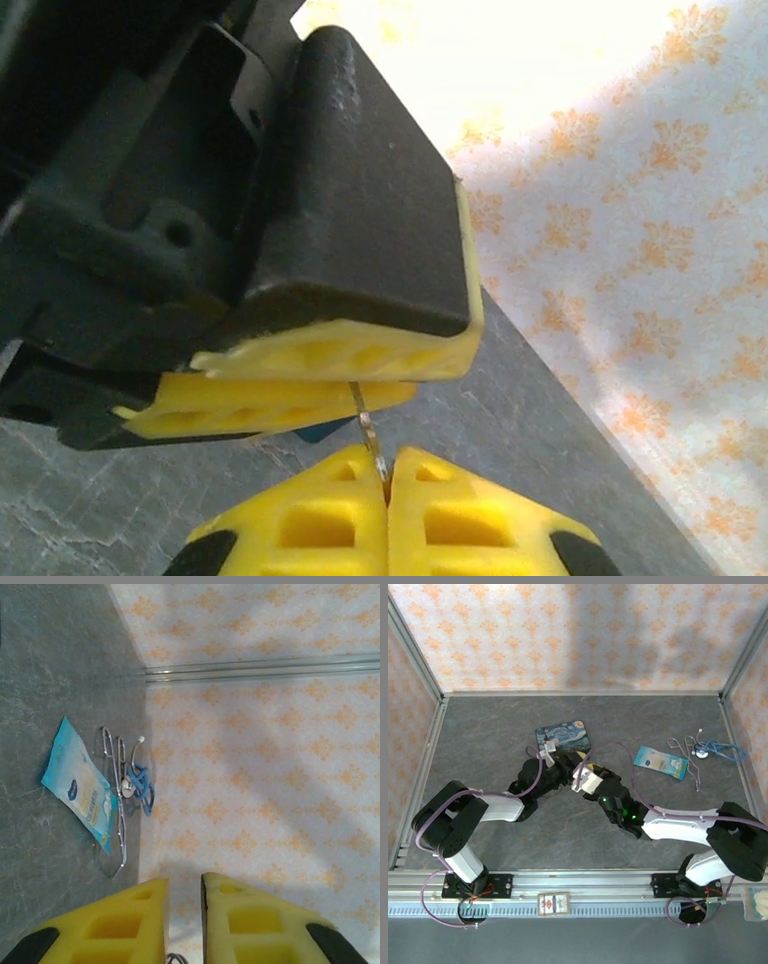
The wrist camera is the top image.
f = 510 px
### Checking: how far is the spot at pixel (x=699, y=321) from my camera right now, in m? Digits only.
0.50

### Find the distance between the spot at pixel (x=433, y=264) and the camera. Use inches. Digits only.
3

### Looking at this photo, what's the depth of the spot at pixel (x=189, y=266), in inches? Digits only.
2

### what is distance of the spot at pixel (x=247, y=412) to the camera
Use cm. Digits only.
9

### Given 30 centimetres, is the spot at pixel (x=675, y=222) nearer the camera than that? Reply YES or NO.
NO

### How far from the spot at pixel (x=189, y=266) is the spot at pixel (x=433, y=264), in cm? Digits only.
4

